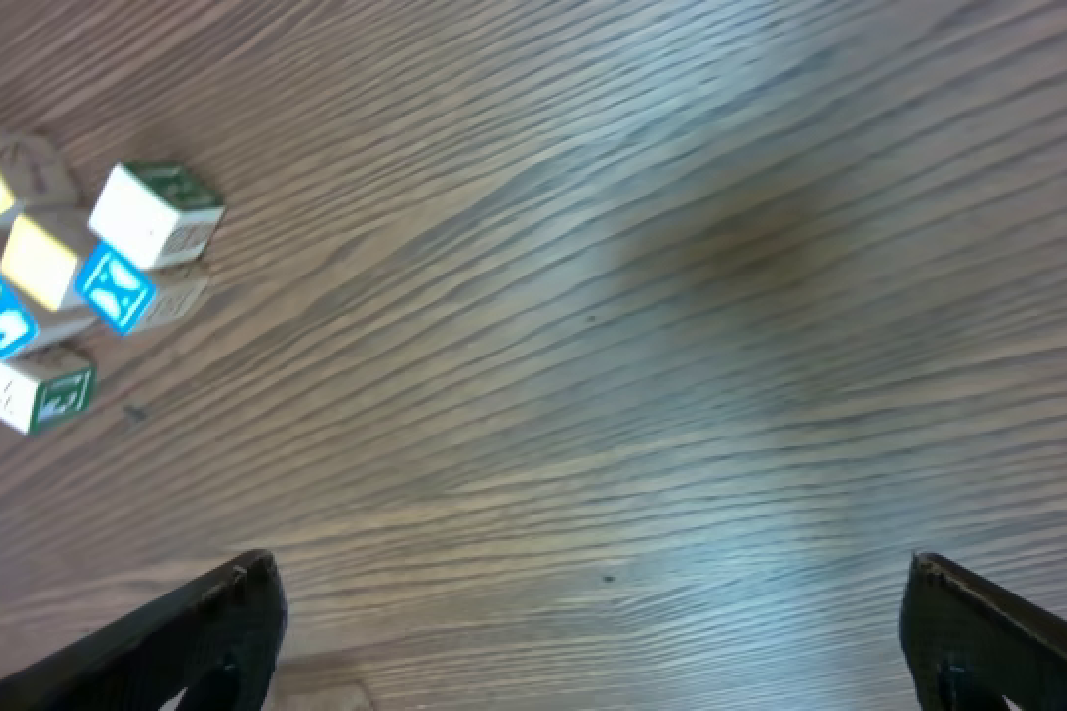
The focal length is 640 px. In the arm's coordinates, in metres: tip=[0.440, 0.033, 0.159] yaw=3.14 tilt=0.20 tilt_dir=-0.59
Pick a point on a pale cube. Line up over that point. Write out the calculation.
Pale cube: at (157, 214)
Where the gripper would land: (663, 312)
Offset right in the image ~ -0.194 m
Offset up in the image ~ 0.037 m
Image right, in the arm's axes = (cos(yaw), sin(yaw)) = (cos(3.14), sin(3.14)) = (-1.000, 0.002)
Image up, in the arm's axes = (-sin(yaw), cos(yaw)) = (-0.002, -1.000)
Move = offset right * image right + offset up * image up = -0.194 * (-1.000, 0.002) + 0.037 * (-0.002, -1.000) = (0.194, -0.037) m
Goal = tip + move = (0.440, 0.033) + (0.194, -0.037) = (0.634, -0.004) m
Distance to move = sqrt(0.194**2 + (-0.037)**2) = 0.197 m
Lined up already (within 0.02 m)? 0.197 >= 0.02, so no
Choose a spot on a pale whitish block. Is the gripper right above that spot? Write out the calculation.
Pale whitish block: at (16, 178)
Where the gripper would land: (663, 312)
Offset right in the image ~ -0.264 m
Offset up in the image ~ 0.049 m
Image right, in the arm's axes = (cos(yaw), sin(yaw)) = (cos(3.14), sin(3.14)) = (-1.000, 0.002)
Image up, in the arm's axes = (-sin(yaw), cos(yaw)) = (-0.002, -1.000)
Move = offset right * image right + offset up * image up = -0.264 * (-1.000, 0.002) + 0.049 * (-0.002, -1.000) = (0.264, -0.050) m
Goal = tip + move = (0.440, 0.033) + (0.264, -0.050) = (0.704, -0.017) m
Distance to move = sqrt(0.264**2 + (-0.050)**2) = 0.269 m
Lined up (within 0.02 m)? 0.269 >= 0.02, so no
